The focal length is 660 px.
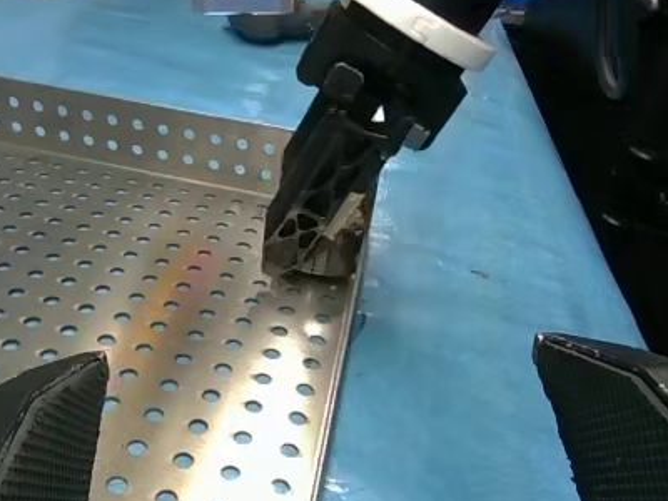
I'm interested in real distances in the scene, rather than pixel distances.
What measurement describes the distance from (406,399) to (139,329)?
10.3cm

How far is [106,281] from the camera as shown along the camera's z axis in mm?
267

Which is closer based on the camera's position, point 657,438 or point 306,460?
point 657,438

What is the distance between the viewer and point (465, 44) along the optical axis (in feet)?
0.771

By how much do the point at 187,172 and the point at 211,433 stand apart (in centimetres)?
18.5

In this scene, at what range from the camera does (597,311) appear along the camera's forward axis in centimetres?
32.6

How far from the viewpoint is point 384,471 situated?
215 mm

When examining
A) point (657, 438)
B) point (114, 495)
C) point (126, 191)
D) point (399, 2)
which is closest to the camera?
point (657, 438)

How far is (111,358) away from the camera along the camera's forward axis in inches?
9.02

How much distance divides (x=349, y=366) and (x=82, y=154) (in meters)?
0.206

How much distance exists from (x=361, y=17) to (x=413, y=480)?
159mm

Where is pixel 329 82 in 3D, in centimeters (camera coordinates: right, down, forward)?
(-0.2, -6.1, 24.2)

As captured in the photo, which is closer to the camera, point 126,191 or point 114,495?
point 114,495

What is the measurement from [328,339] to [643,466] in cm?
18.6

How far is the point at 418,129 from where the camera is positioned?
256mm

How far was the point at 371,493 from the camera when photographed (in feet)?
0.676

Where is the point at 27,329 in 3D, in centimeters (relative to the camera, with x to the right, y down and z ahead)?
(-11.4, 3.0, 23.5)

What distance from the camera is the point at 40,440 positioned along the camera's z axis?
0.072 metres

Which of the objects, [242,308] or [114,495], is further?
[242,308]

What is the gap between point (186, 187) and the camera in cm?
35.3

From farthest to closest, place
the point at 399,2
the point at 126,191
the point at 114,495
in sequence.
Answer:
the point at 126,191, the point at 399,2, the point at 114,495

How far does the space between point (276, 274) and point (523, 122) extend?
37.0cm

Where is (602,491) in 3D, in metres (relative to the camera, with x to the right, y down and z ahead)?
(0.035, 0.032, 0.089)
